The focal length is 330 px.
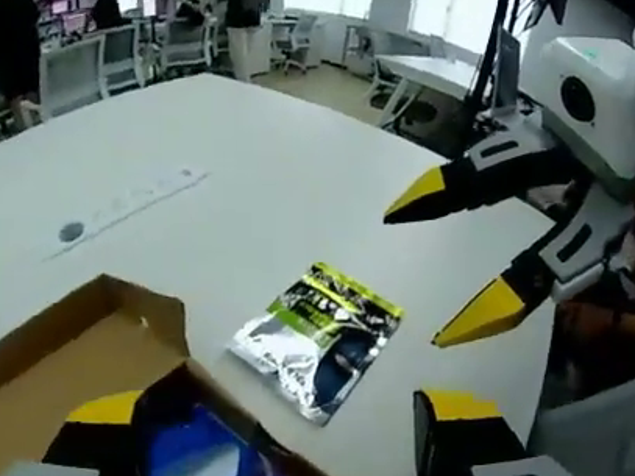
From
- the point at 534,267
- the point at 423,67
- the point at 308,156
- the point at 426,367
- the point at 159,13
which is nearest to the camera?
the point at 534,267

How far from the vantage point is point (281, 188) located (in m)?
0.510

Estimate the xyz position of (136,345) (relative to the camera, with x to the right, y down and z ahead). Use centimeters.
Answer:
(-13.6, 8.2, 21.3)

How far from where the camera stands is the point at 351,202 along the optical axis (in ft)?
1.667

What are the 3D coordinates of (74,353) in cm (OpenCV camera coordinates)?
(-21.8, 10.4, 22.5)

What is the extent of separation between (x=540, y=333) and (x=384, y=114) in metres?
2.128

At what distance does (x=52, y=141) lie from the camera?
0.565m

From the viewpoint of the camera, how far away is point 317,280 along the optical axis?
0.374 metres

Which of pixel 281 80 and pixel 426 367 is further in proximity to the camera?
pixel 281 80

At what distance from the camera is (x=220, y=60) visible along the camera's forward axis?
3.373 m

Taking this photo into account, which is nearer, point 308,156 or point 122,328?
point 122,328

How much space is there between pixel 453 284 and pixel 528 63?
4.524 metres

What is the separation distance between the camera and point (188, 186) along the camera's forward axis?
18.84 inches

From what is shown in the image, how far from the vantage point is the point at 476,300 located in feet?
0.478

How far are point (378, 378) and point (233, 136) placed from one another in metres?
0.532

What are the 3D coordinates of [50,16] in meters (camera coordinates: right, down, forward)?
(-3.000, -2.682, 2.210)

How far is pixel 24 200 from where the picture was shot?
0.397 metres

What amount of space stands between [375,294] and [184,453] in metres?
0.264

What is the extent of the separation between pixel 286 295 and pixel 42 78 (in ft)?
6.381

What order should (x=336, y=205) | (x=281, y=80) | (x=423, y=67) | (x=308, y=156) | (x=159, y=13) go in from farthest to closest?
(x=281, y=80) → (x=159, y=13) → (x=423, y=67) → (x=308, y=156) → (x=336, y=205)

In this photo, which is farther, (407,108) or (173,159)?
(407,108)

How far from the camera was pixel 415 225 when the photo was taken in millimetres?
489

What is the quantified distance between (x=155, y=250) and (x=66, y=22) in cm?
329.9
